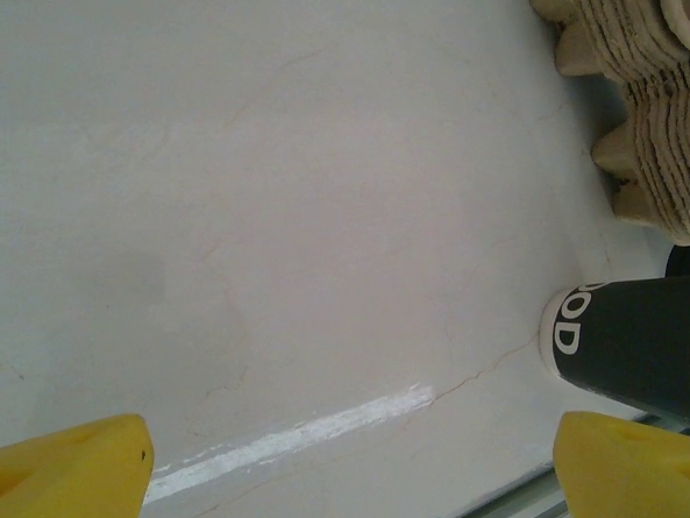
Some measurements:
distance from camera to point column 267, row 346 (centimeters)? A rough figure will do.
~21 cm

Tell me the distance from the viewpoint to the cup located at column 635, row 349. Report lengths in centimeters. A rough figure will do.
~23 cm

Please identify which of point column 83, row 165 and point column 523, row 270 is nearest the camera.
Point column 83, row 165

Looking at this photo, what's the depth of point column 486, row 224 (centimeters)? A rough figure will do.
~27 cm

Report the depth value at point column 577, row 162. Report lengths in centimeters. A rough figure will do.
~31 cm

